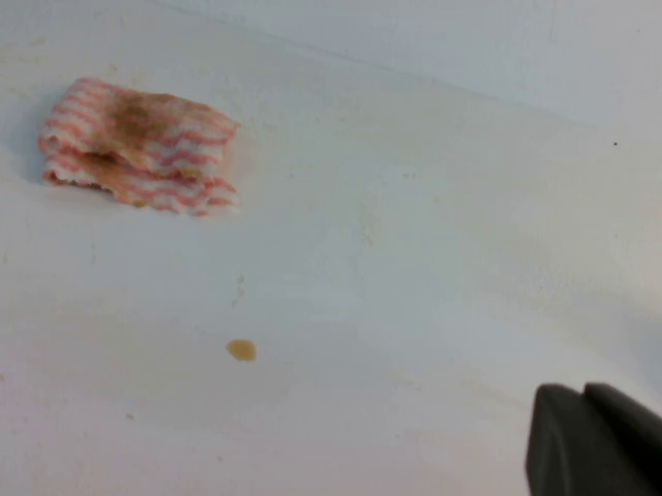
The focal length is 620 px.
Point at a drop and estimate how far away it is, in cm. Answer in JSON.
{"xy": [240, 350], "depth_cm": 30.5}
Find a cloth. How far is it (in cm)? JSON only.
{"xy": [138, 145], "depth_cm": 38.8}
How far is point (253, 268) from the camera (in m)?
0.350
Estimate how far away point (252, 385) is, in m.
0.292
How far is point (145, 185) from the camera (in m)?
0.376
